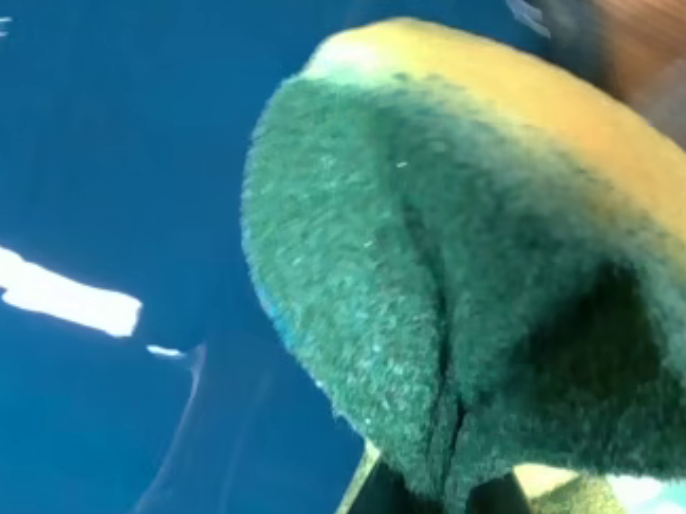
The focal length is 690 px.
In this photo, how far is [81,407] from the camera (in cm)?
23.4

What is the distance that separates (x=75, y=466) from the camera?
24.4 cm

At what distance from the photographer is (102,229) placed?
0.21 metres

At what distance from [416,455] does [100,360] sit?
16.9 centimetres

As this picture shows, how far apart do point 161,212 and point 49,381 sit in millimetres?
70

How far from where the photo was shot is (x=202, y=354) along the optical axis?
224 mm

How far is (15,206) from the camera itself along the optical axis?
0.21 m

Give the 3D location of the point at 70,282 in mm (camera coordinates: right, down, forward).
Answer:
(-79, 7, 216)

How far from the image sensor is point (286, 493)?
0.805 ft

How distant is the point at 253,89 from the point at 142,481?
5.51 inches

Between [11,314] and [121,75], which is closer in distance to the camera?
[121,75]

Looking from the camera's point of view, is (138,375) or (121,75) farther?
(138,375)

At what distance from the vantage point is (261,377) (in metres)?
0.23

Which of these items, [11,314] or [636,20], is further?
[11,314]

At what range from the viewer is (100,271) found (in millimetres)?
214

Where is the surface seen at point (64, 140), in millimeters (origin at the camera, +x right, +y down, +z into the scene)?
(-74, -32, 198)

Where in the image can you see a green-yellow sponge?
(488, 280)

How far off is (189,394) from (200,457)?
25mm
